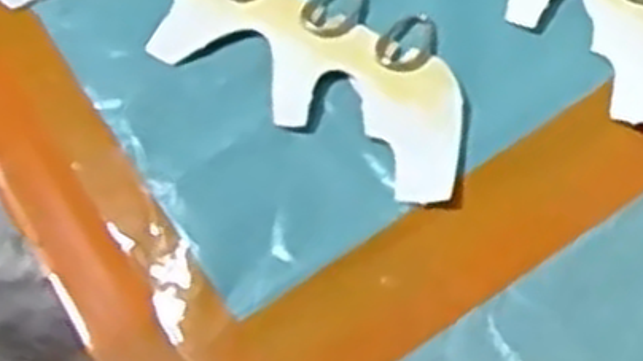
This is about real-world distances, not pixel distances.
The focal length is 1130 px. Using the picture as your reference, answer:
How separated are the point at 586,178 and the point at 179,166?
149 mm

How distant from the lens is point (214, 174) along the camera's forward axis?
42.0 centimetres

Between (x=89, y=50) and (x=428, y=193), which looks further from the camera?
(x=89, y=50)

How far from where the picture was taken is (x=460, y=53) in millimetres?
431

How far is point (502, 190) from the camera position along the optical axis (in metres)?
0.406

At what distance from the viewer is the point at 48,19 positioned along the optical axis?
1.493ft

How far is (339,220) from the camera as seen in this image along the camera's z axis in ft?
1.336

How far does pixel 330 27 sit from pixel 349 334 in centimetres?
12.3

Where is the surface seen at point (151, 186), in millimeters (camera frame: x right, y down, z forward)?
(-62, 2, 418)

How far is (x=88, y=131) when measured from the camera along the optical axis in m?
0.429

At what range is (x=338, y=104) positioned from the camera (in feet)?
1.391

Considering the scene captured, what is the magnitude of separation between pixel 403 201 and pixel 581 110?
7.5cm

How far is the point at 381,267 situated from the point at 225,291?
0.180 feet

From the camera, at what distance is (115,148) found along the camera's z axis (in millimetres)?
425

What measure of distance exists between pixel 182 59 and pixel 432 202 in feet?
0.372

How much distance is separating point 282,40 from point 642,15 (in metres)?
0.139

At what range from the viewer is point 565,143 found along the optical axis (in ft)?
1.351

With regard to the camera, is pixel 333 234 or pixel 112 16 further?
pixel 112 16

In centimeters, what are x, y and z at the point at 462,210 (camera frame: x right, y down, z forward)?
(5.0, 1.1, 40.4)

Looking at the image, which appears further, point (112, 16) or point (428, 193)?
point (112, 16)

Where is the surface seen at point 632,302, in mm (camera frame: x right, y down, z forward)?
(106, 42, 384)
